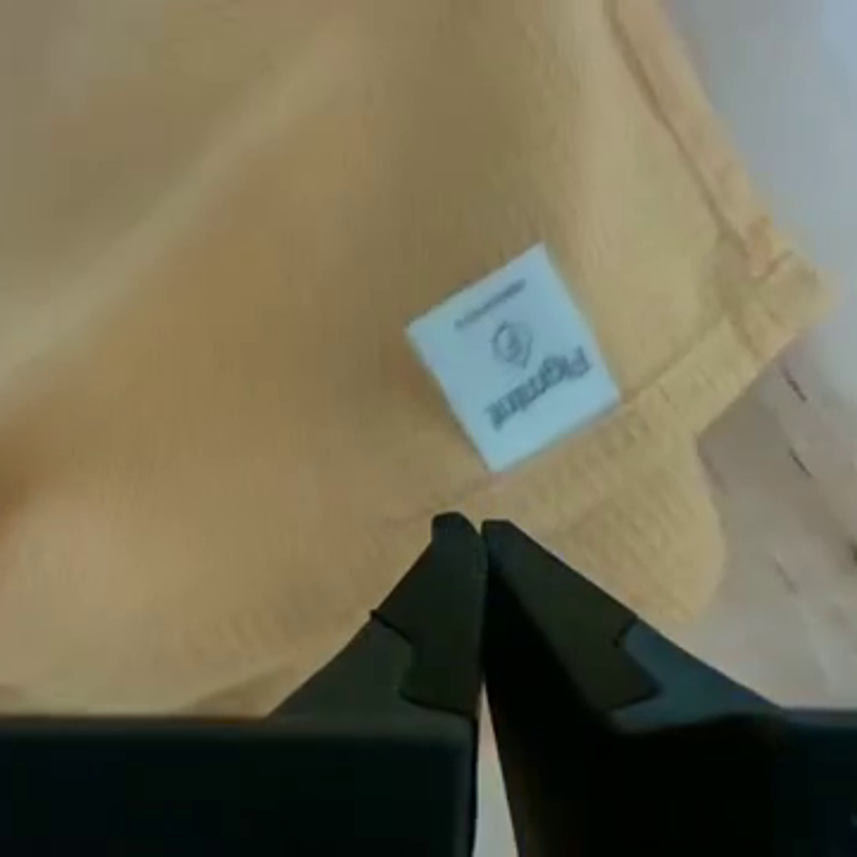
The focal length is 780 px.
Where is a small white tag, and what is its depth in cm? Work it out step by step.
Pixel: (508, 346)
Endpoints: (472, 286), (560, 433)
Apparent span = √((560 - 472)² + (433 - 286)²) = 171 px
Actual span ≈ 3.3 cm
Distance = focal length × actual span / apparent span = 780 × 3.3 / 171 = 15.1 cm
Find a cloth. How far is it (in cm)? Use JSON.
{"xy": [74, 227], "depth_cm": 14.8}
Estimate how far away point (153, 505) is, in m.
0.151
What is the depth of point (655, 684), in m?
0.062
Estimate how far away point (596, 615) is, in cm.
7.5
